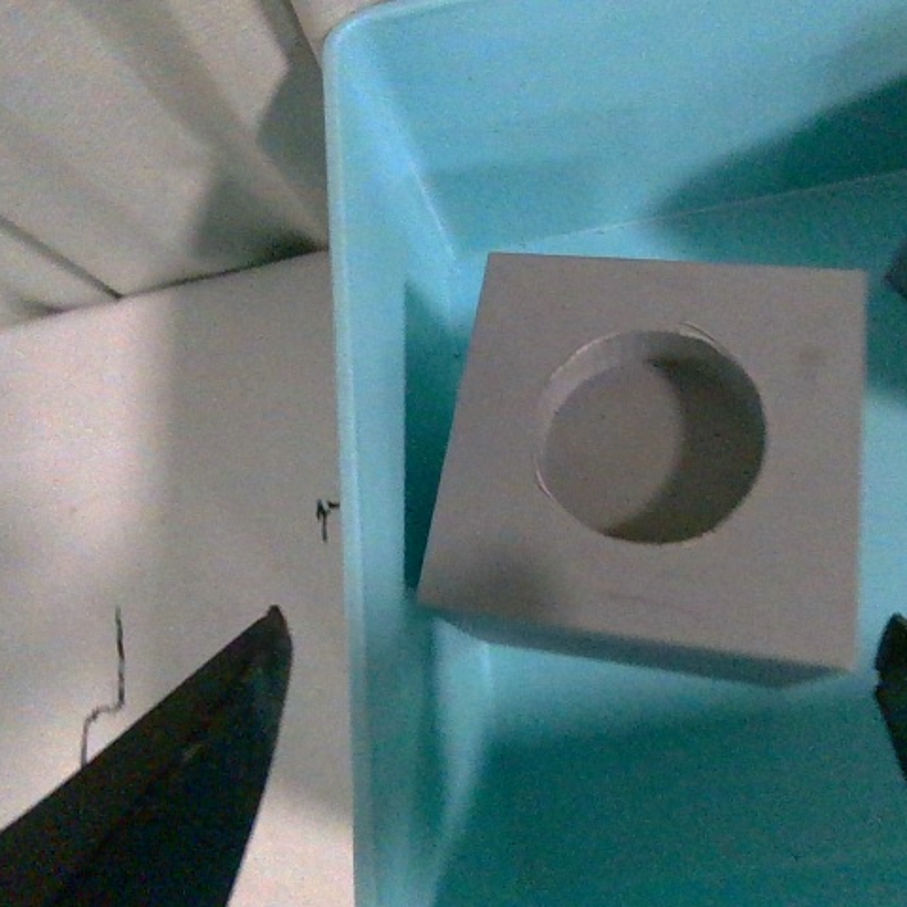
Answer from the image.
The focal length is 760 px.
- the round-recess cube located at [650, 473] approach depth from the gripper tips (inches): 2.7
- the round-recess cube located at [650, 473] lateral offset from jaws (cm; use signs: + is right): 2.6
